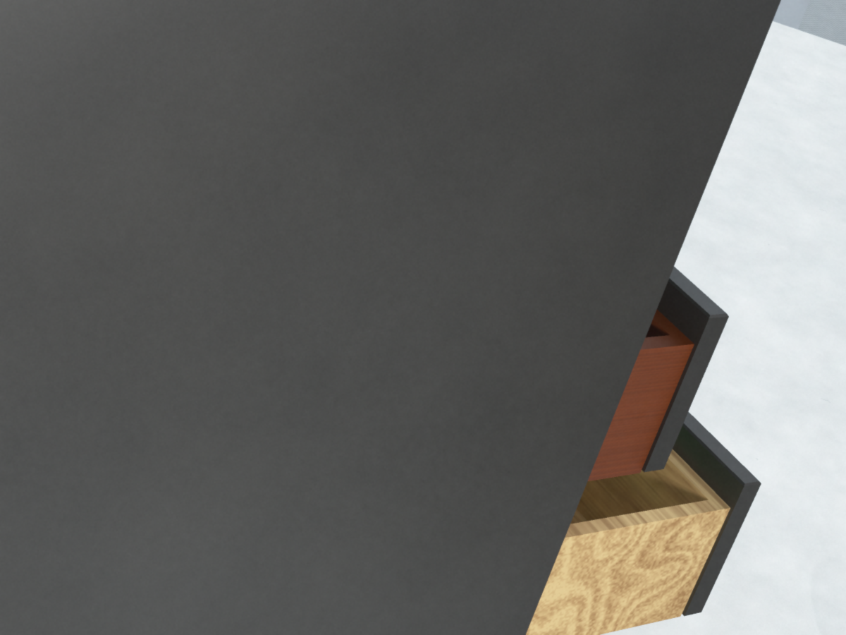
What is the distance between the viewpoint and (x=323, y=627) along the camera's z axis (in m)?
0.689

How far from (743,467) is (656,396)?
0.368ft

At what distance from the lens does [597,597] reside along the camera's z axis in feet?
2.719

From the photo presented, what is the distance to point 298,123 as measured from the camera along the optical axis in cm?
53.6

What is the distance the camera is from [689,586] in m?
0.868

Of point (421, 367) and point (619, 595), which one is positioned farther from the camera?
point (619, 595)

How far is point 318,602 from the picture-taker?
678mm

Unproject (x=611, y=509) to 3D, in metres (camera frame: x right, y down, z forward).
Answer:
(0.099, 0.101, 0.907)

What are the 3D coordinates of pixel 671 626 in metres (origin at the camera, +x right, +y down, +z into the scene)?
(0.155, 0.192, 1.070)

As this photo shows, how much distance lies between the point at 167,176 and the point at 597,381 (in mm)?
234

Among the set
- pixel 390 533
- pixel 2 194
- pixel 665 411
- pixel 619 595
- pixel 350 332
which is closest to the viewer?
pixel 2 194

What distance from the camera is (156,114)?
0.506m

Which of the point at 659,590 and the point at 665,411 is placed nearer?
the point at 665,411

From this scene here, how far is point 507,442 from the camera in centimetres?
68.2

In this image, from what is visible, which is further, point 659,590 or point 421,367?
point 659,590

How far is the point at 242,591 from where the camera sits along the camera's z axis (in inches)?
25.61

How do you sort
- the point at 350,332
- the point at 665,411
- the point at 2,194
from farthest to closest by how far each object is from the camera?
the point at 665,411 > the point at 350,332 > the point at 2,194

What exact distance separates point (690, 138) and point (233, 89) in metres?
0.196

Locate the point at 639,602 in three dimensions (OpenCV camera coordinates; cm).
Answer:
(10.7, 14.1, 85.2)

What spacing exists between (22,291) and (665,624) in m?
0.648

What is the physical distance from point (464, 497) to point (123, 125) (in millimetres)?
249

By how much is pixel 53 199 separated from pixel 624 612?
44.1 cm

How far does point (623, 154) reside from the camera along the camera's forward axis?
621mm
